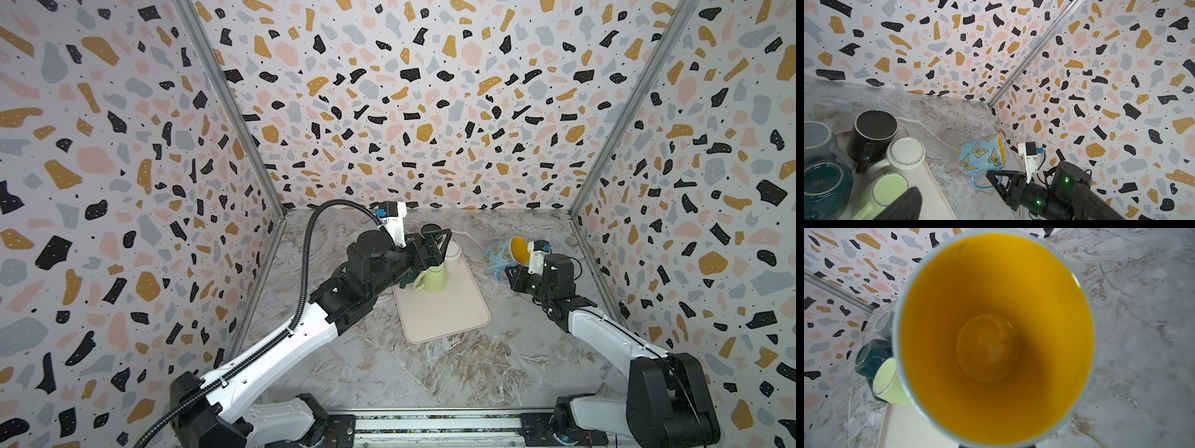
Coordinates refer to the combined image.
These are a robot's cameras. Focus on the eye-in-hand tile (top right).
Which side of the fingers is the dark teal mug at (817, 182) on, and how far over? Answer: Left 25.8 cm.
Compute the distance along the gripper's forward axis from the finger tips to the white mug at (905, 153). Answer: 20.2 cm.
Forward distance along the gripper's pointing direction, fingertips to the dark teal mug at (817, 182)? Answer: 8.7 cm.
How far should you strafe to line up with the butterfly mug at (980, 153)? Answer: Left 4.3 cm.
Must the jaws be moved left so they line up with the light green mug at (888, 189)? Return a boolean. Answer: True
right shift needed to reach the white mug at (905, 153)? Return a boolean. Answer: False
